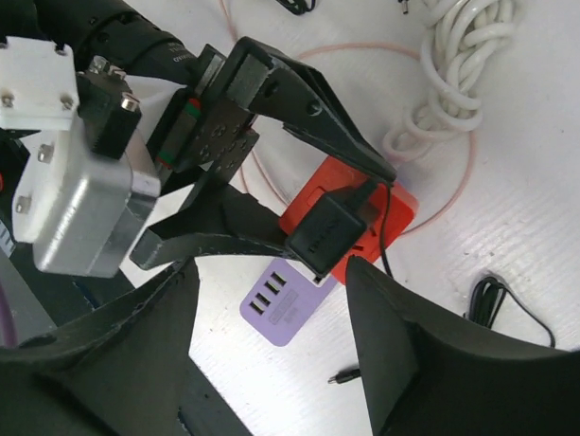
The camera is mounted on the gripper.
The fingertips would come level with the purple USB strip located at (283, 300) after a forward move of 6.5 centimeters.
